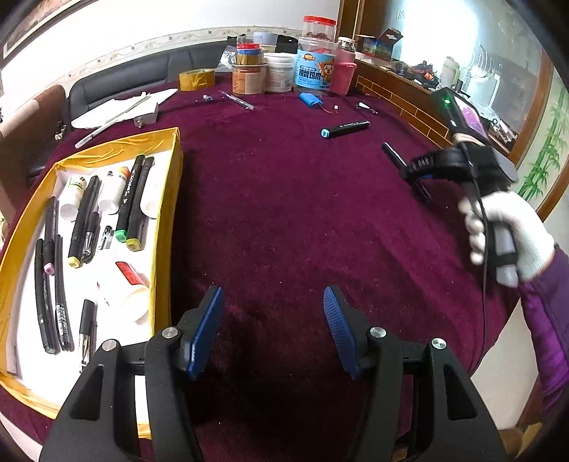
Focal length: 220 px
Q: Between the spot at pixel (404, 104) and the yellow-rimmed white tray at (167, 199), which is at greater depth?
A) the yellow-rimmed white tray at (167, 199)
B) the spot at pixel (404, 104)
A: B
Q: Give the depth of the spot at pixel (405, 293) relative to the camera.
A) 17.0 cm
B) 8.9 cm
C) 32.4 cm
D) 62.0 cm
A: A
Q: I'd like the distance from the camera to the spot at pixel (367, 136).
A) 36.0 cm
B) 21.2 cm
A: A
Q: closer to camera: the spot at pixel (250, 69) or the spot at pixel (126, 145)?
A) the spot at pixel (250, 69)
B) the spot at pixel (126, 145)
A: B
